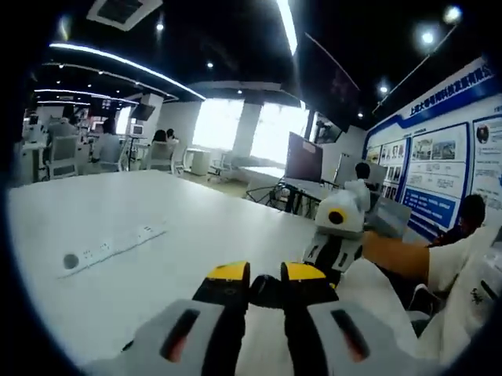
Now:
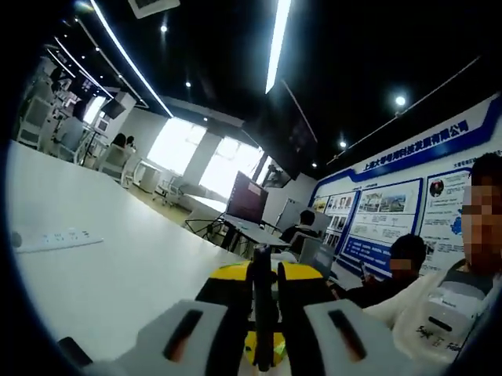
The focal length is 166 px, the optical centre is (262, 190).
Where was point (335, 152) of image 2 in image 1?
[378, 98]
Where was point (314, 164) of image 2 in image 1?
[360, 114]
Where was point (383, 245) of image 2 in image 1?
[439, 197]
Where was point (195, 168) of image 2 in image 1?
[243, 140]
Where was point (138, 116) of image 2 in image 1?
[170, 109]
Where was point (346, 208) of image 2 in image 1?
[399, 157]
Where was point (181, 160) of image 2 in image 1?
[227, 137]
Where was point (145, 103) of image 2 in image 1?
[173, 95]
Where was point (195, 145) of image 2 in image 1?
[237, 118]
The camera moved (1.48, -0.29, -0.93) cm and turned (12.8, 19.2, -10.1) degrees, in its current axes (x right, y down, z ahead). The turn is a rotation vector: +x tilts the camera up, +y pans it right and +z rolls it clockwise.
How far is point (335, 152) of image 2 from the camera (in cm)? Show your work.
Same point in image 1: (378, 98)
Lens distortion: too large to triangulate
Estimated depth ≈ 351.0 cm
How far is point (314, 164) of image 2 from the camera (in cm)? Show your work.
Same point in image 1: (360, 114)
Lens distortion: too large to triangulate
Estimated depth ≈ 446.6 cm
